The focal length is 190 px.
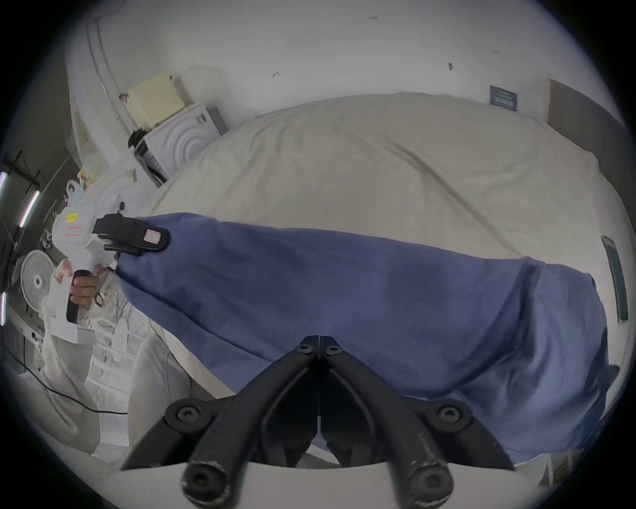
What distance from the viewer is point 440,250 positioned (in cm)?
15.5

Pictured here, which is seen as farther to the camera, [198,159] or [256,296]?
[198,159]

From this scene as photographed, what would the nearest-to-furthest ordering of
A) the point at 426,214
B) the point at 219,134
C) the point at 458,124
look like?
1. the point at 426,214
2. the point at 458,124
3. the point at 219,134

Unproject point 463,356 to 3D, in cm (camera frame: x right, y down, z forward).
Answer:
(10.8, 7.6, 9.9)

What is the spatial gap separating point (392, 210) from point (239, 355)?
0.22 m

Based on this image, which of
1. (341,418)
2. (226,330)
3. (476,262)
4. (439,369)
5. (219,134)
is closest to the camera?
(341,418)

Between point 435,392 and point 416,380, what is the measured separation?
0.064 ft

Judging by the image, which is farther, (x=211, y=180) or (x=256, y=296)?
(x=211, y=180)

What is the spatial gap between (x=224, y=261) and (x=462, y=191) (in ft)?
1.01

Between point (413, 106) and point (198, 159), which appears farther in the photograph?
point (198, 159)

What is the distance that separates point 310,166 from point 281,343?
0.28m

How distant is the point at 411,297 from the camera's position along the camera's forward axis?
139 millimetres

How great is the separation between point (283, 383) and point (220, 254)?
0.619 ft

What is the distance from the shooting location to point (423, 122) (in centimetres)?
32.6

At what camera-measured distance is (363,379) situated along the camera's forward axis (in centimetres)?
6.1

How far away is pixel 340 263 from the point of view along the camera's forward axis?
0.575 ft

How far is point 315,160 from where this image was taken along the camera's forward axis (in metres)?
0.31

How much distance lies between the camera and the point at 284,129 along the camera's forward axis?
1.691 feet

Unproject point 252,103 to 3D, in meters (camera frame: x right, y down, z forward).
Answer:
(-0.465, -1.068, 1.000)

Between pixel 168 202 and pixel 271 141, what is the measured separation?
1.364 feet

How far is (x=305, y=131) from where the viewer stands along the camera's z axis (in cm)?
43.6

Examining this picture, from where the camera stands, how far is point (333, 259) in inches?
7.05

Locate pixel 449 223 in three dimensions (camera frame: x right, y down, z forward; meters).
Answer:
(0.141, -0.034, 0.168)
